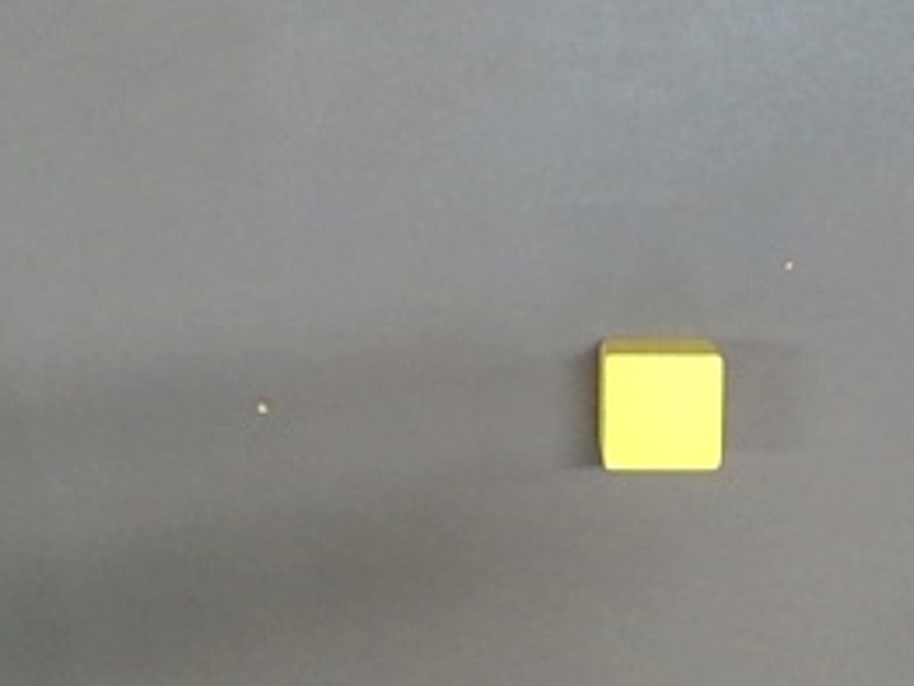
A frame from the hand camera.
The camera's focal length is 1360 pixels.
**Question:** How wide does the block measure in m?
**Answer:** A grasp on the block requires a jaw opening of about 0.055 meters.

